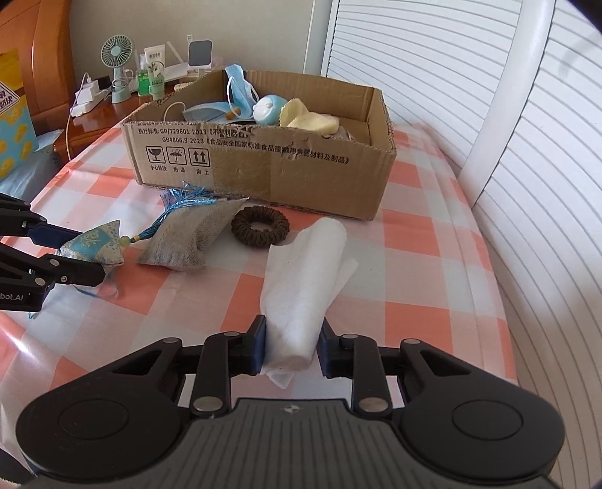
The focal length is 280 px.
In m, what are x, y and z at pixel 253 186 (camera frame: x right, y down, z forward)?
(-0.035, -0.063, 0.240)

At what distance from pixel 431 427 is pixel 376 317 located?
0.144 meters

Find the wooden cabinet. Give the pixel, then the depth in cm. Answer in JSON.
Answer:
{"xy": [101, 113], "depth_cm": 54.0}

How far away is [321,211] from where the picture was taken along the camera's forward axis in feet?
0.828

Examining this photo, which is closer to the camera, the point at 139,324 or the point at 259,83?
the point at 139,324

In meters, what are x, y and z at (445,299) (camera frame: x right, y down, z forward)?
(0.123, 0.034, 0.203)

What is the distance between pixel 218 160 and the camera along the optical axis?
225 millimetres

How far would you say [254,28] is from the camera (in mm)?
692

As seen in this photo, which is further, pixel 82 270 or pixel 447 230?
pixel 447 230

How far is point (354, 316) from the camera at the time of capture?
190 mm

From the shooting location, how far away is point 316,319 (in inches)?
5.14

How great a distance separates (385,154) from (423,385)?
174 millimetres

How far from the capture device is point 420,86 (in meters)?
0.431

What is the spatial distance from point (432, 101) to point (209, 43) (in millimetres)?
559

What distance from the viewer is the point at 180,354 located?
0.089 m

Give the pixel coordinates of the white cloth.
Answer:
(305,274)

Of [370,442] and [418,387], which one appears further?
[418,387]

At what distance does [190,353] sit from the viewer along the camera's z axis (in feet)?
0.299

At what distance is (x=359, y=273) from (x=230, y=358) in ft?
0.469
